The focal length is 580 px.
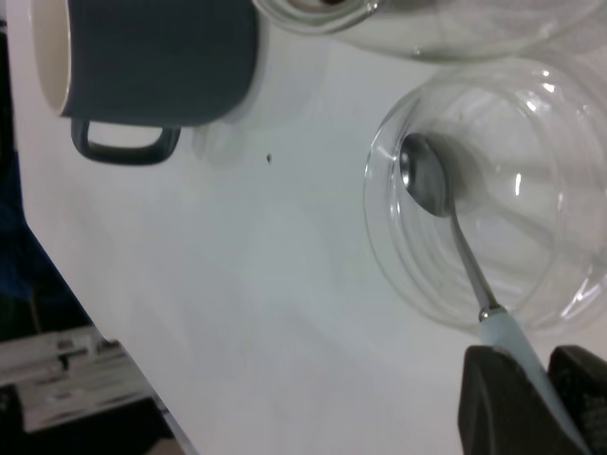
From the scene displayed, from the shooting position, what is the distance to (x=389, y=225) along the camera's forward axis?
213mm

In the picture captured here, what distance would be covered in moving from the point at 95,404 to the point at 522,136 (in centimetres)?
137.8

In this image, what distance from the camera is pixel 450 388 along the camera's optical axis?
0.205 metres

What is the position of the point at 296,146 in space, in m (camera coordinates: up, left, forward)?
(0.039, 0.001, 0.257)

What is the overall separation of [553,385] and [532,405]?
2.8 centimetres

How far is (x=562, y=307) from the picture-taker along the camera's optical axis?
0.533ft

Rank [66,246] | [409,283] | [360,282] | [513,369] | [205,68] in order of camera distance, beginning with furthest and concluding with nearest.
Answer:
[66,246]
[205,68]
[360,282]
[409,283]
[513,369]

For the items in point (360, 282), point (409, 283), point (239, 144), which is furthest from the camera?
point (239, 144)

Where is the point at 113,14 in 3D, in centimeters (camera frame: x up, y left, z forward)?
(8.7, 7.4, 23.3)

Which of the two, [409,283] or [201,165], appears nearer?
[409,283]

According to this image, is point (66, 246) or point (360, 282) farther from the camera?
point (66, 246)

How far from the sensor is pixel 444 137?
183mm

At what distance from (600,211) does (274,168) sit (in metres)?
0.157

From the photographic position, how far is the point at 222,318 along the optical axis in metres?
0.351

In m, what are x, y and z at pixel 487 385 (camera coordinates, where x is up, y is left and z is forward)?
(-0.028, -0.034, 0.106)

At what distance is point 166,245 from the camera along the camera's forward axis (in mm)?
411

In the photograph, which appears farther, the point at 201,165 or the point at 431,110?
the point at 201,165

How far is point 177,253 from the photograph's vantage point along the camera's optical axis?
0.395 m

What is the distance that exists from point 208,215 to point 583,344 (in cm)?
23.1

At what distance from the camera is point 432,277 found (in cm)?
19.8

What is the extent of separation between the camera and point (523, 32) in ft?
0.521

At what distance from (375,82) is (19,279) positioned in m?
1.999

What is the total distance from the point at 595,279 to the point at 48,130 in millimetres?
622
